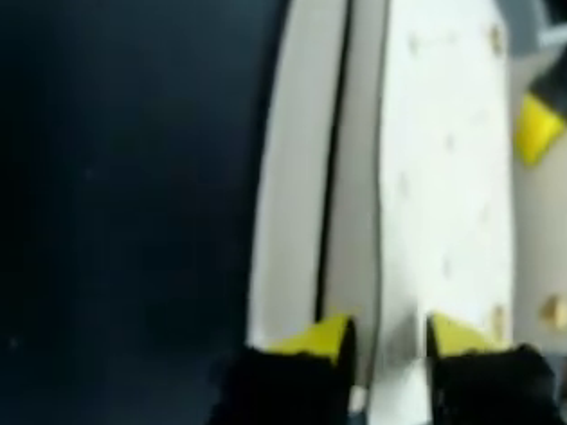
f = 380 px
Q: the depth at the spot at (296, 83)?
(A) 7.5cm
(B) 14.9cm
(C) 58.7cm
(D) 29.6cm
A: B
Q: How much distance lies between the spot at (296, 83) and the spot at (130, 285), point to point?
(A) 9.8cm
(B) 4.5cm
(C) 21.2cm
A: A
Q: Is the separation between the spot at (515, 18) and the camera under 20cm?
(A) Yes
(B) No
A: B
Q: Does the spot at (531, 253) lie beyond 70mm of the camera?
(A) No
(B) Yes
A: B
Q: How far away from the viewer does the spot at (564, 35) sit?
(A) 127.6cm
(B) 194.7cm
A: B
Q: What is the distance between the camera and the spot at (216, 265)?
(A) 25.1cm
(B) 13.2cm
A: B
